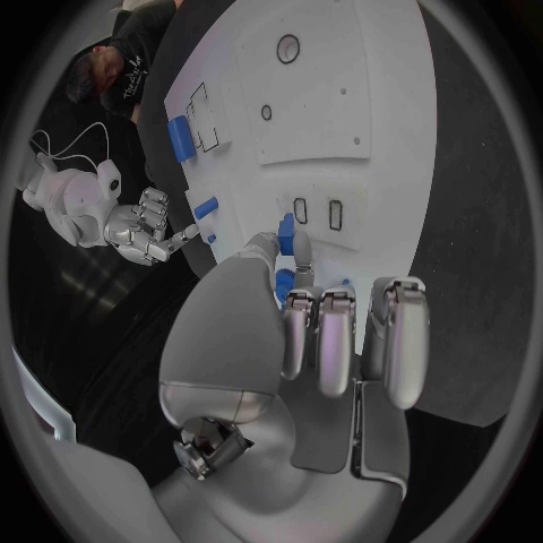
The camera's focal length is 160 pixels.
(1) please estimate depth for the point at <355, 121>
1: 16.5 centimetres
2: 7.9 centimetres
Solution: 2
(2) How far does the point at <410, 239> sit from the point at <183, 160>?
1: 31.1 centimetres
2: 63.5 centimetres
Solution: 1
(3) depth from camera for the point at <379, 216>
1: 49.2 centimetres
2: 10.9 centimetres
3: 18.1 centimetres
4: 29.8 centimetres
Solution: 2
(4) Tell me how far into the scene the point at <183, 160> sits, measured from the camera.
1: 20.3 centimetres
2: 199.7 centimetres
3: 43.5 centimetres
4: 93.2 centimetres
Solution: 1
